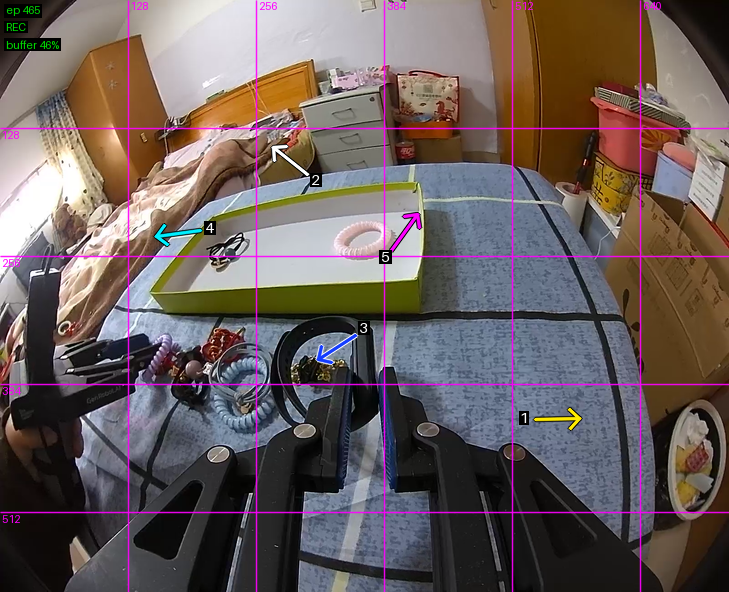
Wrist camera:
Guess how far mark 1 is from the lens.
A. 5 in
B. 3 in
A
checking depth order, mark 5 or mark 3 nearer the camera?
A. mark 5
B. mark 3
B
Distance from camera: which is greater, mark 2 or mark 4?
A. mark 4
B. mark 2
B
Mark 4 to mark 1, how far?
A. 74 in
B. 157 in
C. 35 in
C
